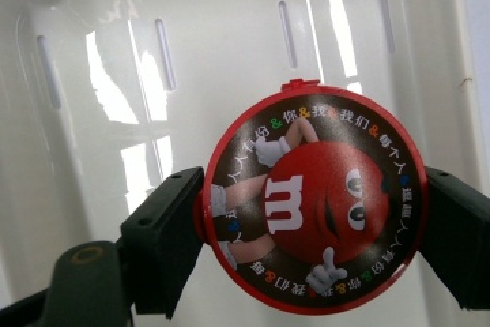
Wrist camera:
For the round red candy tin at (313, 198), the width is 60 mm.
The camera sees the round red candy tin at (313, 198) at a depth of 77 mm.
